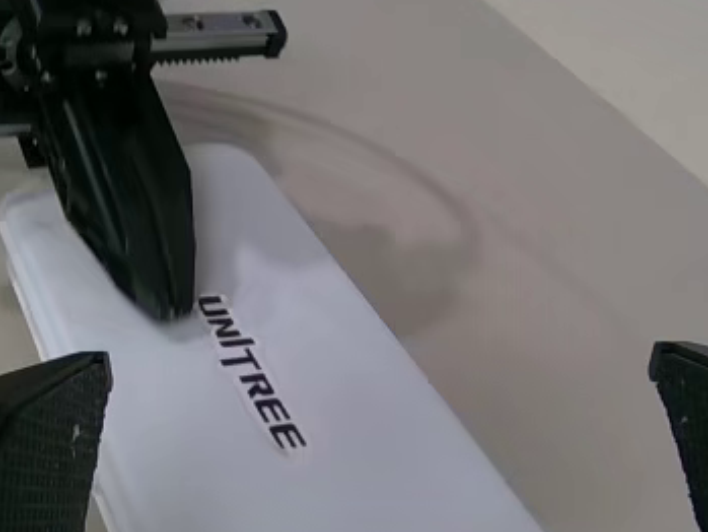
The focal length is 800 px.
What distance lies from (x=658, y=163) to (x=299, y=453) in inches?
10.03

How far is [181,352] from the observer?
21.5 centimetres

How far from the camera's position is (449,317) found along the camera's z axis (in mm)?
267

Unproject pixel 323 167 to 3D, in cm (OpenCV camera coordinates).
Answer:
(-1.3, -4.0, 32.8)

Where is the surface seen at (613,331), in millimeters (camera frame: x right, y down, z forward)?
(90, 23, 279)

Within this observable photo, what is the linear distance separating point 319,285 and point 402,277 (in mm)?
45

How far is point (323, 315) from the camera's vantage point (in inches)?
9.28

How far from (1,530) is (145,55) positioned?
0.18 metres

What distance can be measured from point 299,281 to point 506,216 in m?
0.11

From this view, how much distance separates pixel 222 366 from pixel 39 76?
0.09 metres

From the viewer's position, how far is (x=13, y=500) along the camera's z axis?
69 mm

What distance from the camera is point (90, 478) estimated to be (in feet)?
0.31

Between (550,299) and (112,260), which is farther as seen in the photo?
(550,299)

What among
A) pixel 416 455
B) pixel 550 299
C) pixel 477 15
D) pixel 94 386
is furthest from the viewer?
pixel 477 15

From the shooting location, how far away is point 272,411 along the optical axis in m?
0.20

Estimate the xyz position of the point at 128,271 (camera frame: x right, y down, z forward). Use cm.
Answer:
(-6.1, 0.1, 21.5)

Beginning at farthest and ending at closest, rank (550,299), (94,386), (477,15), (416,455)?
(477,15)
(550,299)
(416,455)
(94,386)

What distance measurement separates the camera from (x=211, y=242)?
0.25 metres

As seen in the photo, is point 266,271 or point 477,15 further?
point 477,15

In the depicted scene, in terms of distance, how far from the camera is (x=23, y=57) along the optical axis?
8.56 inches

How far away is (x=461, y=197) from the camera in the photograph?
1.080ft

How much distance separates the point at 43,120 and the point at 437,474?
0.15 m
